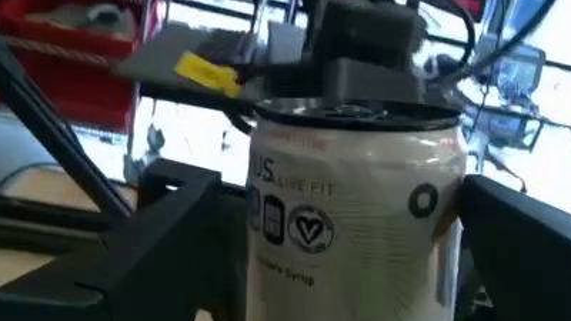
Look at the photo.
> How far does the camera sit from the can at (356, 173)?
About 9.3 cm
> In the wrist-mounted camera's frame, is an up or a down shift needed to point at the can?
Up
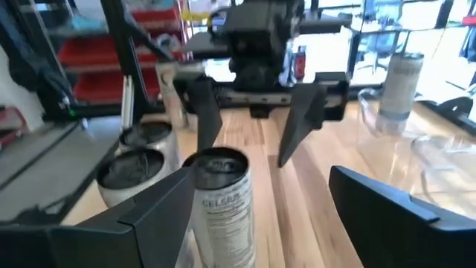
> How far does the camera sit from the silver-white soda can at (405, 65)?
About 42.9 cm
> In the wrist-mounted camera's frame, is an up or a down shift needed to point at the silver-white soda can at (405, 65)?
Up
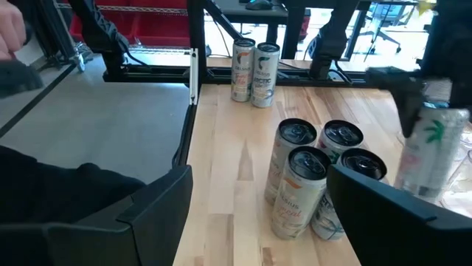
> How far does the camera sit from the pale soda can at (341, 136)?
About 33.0 cm
